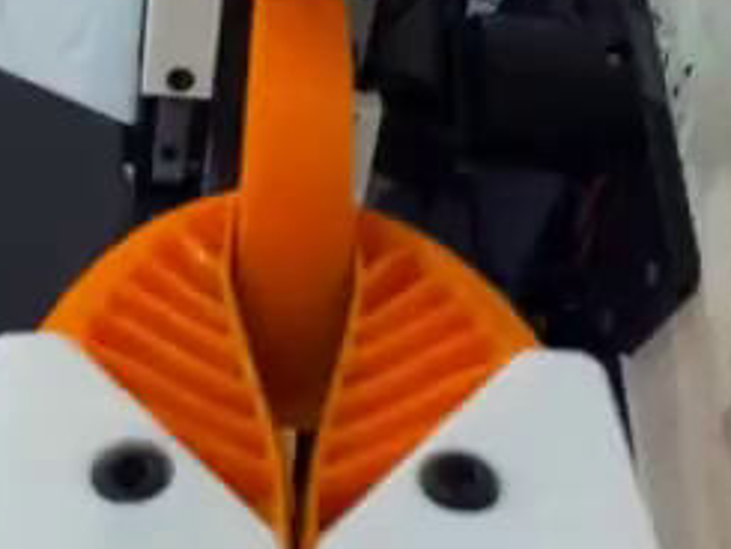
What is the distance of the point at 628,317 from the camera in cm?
42.8

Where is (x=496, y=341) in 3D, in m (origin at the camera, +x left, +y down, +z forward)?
(-0.019, 0.010, 0.169)

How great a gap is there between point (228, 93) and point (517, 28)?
199 millimetres

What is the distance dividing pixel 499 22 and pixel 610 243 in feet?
0.324

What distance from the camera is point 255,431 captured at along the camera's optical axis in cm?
15.5

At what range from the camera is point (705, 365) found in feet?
1.273

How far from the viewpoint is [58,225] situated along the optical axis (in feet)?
7.461

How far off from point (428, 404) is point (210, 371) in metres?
0.032

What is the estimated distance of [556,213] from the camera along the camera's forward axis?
0.502m

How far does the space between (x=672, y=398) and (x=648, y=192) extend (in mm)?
75

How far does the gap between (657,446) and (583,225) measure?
10.1 centimetres

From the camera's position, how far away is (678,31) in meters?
0.425

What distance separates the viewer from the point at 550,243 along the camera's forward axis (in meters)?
0.504

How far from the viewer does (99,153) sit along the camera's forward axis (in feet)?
7.779

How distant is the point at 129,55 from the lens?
0.980ft

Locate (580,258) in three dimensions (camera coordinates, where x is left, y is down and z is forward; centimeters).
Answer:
(-9.0, -0.8, 47.5)

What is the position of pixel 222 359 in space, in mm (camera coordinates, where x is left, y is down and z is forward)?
(22, 13, 163)
